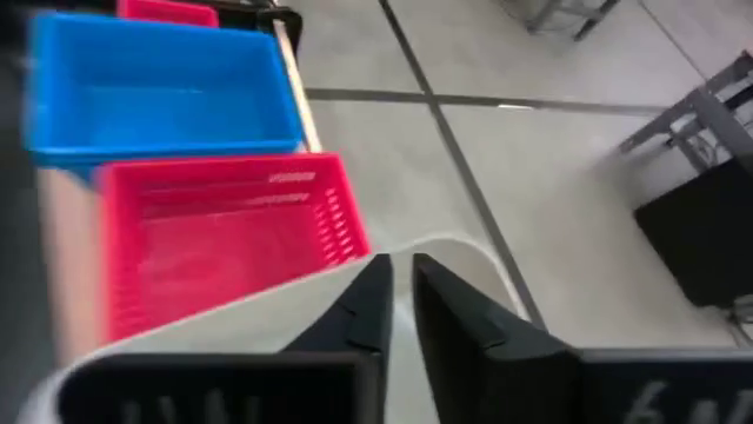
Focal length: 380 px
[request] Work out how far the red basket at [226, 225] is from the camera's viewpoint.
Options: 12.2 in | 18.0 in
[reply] 12.2 in
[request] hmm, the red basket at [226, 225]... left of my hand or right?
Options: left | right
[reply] left
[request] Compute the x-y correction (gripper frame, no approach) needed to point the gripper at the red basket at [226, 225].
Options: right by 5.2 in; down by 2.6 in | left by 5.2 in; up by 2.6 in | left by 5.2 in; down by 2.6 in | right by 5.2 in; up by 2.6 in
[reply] left by 5.2 in; down by 2.6 in
